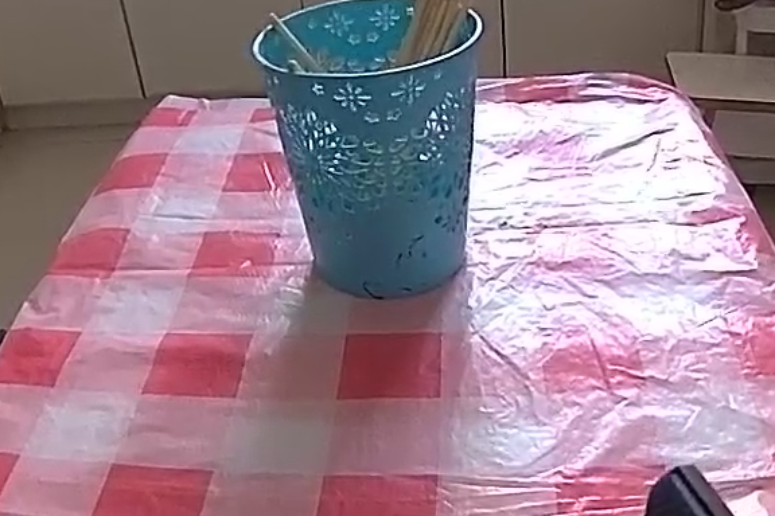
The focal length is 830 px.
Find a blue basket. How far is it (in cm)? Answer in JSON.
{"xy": [376, 145], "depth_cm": 44.6}
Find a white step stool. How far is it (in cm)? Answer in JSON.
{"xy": [712, 78], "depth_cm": 106.7}
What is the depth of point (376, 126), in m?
0.44
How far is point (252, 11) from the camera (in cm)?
153.8
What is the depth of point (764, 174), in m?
1.23
